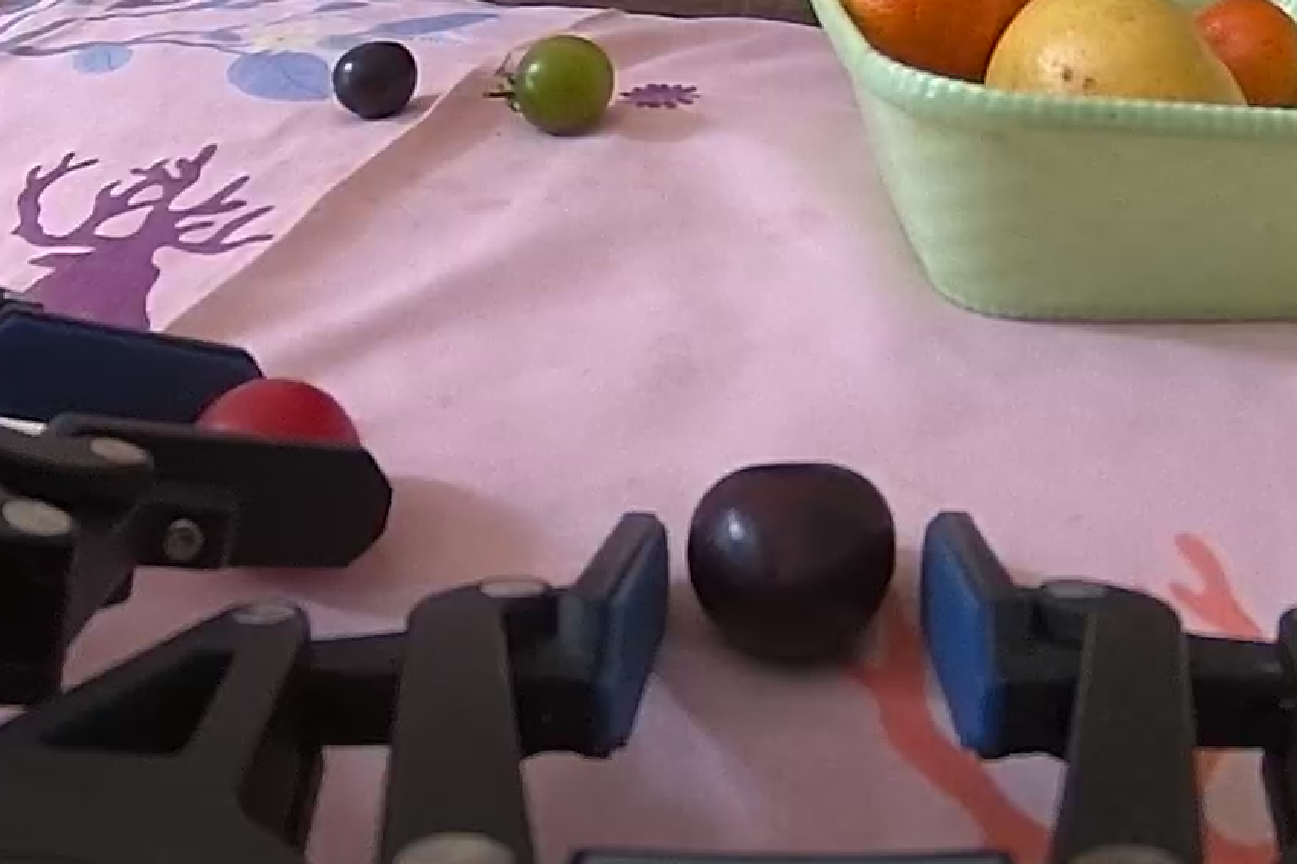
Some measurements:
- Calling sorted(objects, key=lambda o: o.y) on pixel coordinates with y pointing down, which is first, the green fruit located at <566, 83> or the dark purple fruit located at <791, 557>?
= the green fruit
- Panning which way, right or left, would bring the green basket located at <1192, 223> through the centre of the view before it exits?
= right
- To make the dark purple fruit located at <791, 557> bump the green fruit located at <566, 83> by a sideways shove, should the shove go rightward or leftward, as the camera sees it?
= leftward
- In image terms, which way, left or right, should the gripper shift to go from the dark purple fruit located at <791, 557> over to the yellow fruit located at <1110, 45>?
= right
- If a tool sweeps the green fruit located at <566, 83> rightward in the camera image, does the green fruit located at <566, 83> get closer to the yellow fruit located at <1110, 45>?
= yes
